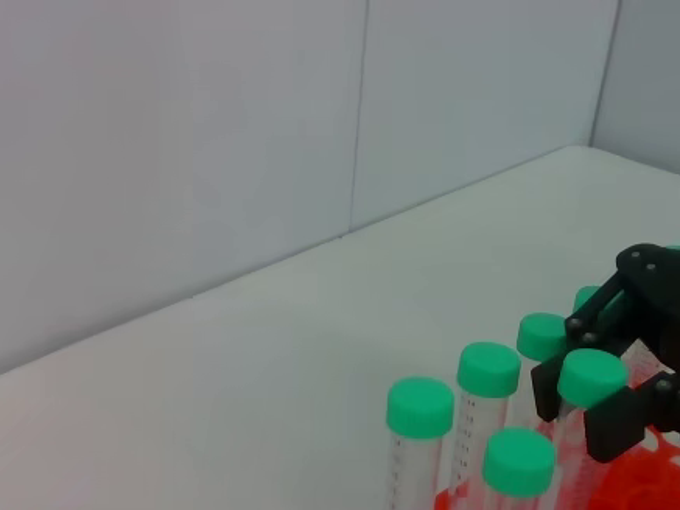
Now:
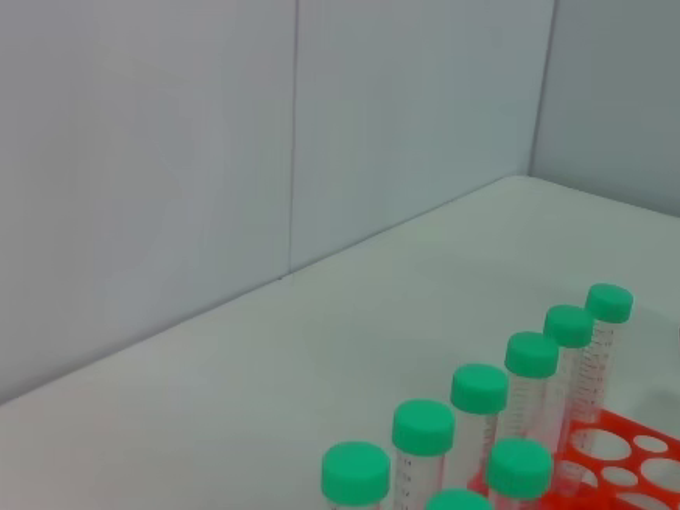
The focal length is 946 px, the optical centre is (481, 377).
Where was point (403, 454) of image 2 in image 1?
[467, 395]
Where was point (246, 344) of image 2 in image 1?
[313, 294]
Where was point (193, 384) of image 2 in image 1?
[261, 329]
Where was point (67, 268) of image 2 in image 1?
[145, 207]
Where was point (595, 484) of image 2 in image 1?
[655, 444]
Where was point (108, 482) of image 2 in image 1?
[176, 416]
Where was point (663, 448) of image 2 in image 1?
out of view
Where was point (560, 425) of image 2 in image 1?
hidden
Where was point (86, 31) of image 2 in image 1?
out of view
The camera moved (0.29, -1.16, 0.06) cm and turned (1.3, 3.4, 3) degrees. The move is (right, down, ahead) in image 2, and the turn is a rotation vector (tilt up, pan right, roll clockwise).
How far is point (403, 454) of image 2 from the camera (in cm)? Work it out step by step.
In image 1: (467, 395)
Lens distortion: small
With the camera's turn undone = (467, 395) rotated by (-1.3, -3.4, -3) degrees = (412, 419)
Shift in y = 419 - 454 = -35 px
Pixels from centre = 419 - 377 = 42 px
Depth = (focal length × move down - pixels from centre × move ahead) / shift = (946 × (-1.16) - 42 × 0.06) / (-35) = (-1097.36 - 2.52) / (-35) = -1099.88 / (-35) = 31.4 cm
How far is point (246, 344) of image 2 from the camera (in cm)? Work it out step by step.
In image 1: (313, 294)
Lens distortion: small
With the camera's turn undone = (313, 294) rotated by (-1.3, -3.4, -3) degrees = (251, 325)
Shift in y = 325 - 344 = -19 px
Pixels from centre = 325 - 377 = -52 px
Depth = (focal length × move down - pixels from centre × move ahead) / shift = (946 × (-1.16) - (-52) × 0.06) / (-19) = (-1097.36 - (-3.12)) / (-19) = -1094.24 / (-19) = 57.6 cm
